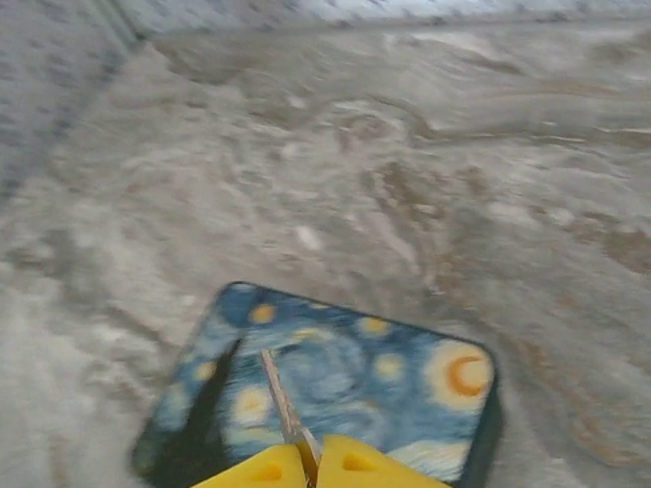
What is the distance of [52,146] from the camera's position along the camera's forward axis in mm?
736

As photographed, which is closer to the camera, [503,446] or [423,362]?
[423,362]

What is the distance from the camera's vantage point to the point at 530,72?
444 millimetres

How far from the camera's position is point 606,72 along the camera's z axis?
0.415 m

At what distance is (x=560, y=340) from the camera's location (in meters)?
0.310

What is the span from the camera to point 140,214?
52.5 cm

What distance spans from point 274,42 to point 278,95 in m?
0.105

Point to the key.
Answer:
[280,400]

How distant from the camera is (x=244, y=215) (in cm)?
46.9

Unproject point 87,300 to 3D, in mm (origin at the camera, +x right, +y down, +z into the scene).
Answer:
(-225, 53, 480)

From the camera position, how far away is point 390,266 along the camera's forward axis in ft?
1.258

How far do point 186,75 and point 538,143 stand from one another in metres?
0.440

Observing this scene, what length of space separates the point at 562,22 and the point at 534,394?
333 mm

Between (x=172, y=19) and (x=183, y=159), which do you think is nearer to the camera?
(x=183, y=159)

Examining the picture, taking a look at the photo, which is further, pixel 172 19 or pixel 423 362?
pixel 172 19

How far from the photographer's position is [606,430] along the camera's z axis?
0.275 m

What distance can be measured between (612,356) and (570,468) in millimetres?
68

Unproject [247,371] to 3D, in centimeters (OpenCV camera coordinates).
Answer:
(-4.3, 7.1, 28.5)
